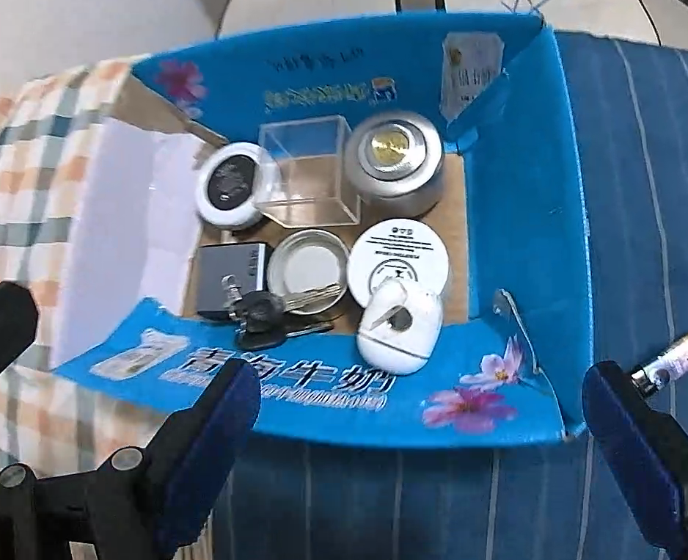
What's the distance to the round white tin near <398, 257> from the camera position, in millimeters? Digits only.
292
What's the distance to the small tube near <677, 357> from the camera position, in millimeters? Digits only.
255
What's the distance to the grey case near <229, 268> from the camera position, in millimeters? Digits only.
335
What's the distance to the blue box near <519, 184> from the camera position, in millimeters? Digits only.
261
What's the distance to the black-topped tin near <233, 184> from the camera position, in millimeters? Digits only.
354
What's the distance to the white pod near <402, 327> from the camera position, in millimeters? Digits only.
257
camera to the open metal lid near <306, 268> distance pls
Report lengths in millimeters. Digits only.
331
